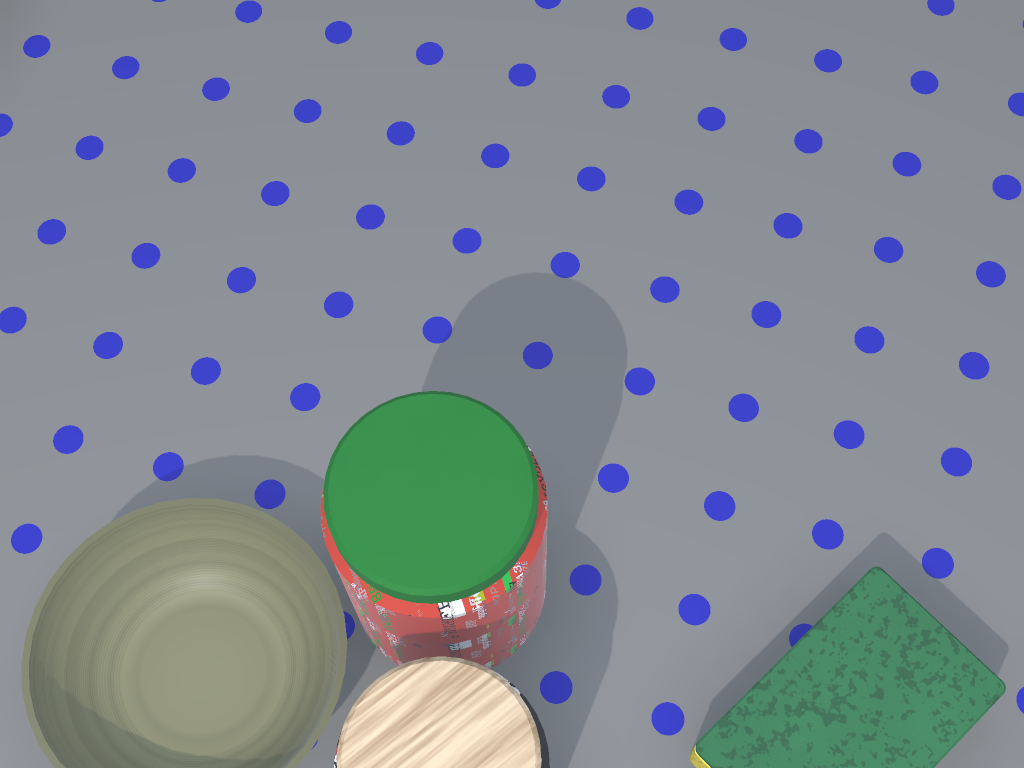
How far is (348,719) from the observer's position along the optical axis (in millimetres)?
540

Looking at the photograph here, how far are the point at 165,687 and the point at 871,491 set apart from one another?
12.79 inches

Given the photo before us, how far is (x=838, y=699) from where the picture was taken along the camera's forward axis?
619 mm

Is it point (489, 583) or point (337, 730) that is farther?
point (337, 730)

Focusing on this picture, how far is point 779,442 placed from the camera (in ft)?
2.28

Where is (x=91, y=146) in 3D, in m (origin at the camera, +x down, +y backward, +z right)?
(-0.120, -0.762, -0.212)

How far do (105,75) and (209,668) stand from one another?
317 millimetres

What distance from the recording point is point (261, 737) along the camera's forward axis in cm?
64.1

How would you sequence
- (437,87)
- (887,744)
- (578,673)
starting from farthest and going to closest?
(437,87), (578,673), (887,744)

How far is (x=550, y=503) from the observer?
2.251 ft

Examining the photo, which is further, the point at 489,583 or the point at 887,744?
the point at 887,744

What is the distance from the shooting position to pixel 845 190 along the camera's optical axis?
74.6 centimetres

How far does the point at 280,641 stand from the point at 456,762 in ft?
0.50

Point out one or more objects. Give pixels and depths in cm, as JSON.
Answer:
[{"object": "jar", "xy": [438, 528], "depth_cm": 54.2}]

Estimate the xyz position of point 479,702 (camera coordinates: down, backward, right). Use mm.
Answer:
(114, -541, -12)

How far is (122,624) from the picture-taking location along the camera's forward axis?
25.96 inches

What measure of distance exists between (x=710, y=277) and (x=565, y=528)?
0.14m

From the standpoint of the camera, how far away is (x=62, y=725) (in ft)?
2.05
